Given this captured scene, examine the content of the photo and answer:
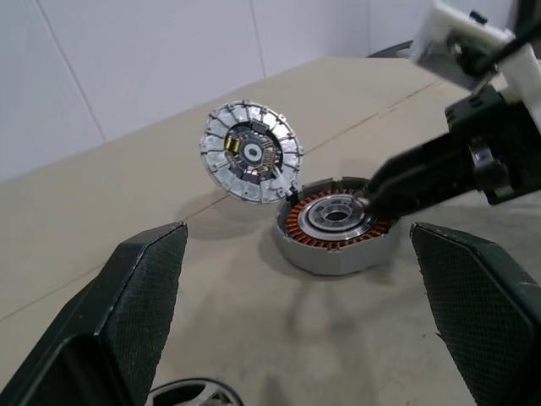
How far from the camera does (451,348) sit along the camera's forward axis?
81 mm

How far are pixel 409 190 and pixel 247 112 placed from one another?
12.6 cm

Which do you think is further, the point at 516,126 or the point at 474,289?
the point at 516,126

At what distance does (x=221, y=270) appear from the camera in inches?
10.18

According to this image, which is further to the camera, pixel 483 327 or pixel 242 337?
pixel 242 337

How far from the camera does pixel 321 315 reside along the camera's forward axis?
208 mm

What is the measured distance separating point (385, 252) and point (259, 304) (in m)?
0.093

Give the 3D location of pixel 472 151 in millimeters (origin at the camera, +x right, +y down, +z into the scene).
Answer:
(109, -30, 178)

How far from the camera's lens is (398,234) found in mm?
234

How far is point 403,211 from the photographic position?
0.218 m

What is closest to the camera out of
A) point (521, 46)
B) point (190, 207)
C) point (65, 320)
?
point (65, 320)

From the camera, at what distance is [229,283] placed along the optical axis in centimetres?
24.6

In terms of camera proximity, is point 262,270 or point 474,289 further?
point 262,270

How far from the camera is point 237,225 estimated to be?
29.6 cm

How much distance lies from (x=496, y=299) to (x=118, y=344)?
0.241 feet

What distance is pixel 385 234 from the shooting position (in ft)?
0.724

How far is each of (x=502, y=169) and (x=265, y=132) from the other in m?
0.154

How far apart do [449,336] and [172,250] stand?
2.95 inches

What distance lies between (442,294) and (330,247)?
0.139 meters

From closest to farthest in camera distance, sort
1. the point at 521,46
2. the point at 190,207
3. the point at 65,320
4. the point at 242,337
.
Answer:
the point at 65,320 → the point at 521,46 → the point at 242,337 → the point at 190,207

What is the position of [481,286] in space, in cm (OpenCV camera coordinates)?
(4.5, 1.7, 7.0)

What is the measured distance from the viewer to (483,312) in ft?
0.227

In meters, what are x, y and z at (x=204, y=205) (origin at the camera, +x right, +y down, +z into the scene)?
(-0.070, -0.001, 0.349)
